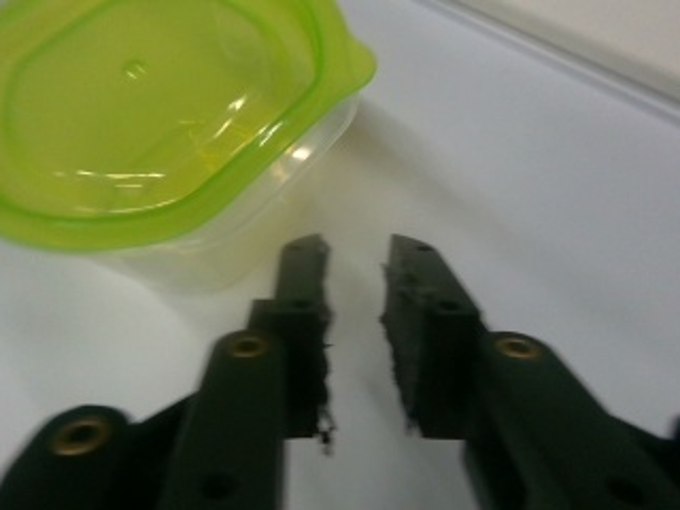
(1) Assess if the spot at [394, 58] is at a larger distance from the camera than the spot at [630, 243].
Solution: Yes.
(2) The spot at [621, 164] farther than the spot at [434, 304] by? [cm] Roughly is fine.
Solution: 9 cm.
(3) From the camera, how far is the spot at [404, 343]? [cm] Roughly is fine.
Solution: 9 cm.
(4) Not the pixel distance, the real one: how far is the spot at [621, 164] from the spot at [434, 304]? [cm] Roughly is fine.
Solution: 13 cm.
(5) Which object lies further away from the lens, the spot at [606, 130] or the spot at [134, 313]?
Solution: The spot at [606, 130].
